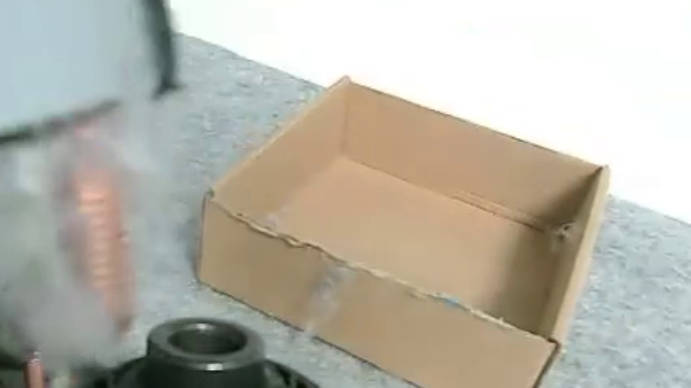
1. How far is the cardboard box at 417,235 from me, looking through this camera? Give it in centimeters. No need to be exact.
Around 38cm.
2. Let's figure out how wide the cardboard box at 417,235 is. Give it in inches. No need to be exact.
About 6in, judging by the image.
